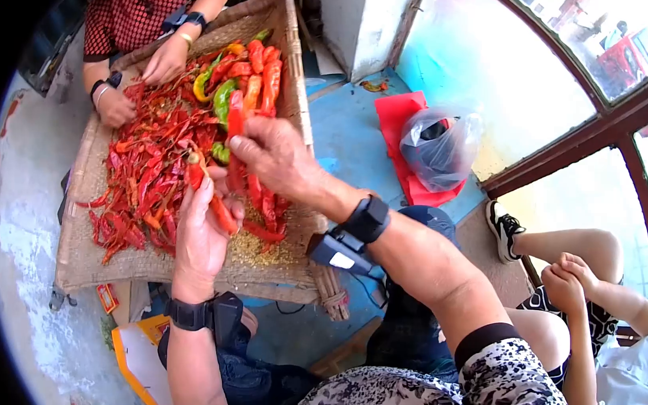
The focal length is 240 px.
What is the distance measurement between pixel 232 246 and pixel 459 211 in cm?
77.5

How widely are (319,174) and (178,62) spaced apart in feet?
1.24

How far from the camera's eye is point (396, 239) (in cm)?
23.9

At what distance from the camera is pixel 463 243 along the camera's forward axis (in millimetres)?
740

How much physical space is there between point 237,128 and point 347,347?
2.279 feet

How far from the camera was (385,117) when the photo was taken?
0.80 meters

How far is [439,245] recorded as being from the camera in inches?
9.20

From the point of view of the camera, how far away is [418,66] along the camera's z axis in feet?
2.53

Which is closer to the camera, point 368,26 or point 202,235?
point 202,235

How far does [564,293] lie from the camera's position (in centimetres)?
26.6

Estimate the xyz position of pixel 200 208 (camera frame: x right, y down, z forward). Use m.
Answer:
(-0.132, 0.004, 0.235)

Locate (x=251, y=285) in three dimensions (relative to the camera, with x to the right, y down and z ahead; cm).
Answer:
(-11.3, 12.3, 34.4)

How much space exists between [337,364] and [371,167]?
26.11 inches

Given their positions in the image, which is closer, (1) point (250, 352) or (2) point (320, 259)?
(2) point (320, 259)

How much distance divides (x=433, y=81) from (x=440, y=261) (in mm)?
778

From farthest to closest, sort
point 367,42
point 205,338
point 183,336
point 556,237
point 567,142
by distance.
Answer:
point 367,42
point 556,237
point 567,142
point 205,338
point 183,336

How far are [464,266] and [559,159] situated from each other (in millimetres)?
570

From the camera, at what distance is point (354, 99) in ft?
2.95

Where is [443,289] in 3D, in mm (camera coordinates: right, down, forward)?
(128, 94, 231)

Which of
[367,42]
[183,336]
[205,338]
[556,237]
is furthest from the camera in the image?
[367,42]

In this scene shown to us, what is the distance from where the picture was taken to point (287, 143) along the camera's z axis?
0.23 meters

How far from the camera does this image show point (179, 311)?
0.734 ft

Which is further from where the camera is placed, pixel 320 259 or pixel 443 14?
pixel 443 14
